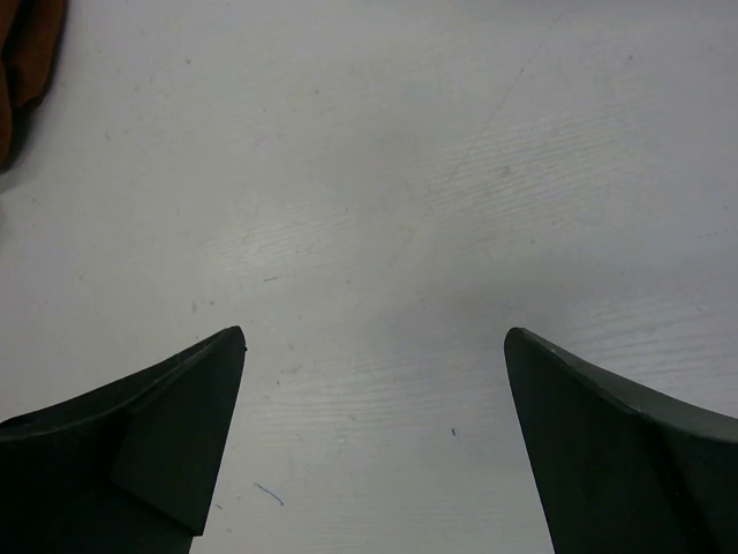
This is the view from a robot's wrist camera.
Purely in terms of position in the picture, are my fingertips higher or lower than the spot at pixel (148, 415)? Higher
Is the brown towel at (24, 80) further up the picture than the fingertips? Yes
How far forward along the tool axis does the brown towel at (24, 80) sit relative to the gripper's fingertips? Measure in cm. 22.1 centimetres
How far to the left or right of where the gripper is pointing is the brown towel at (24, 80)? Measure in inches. Left 9.5 inches
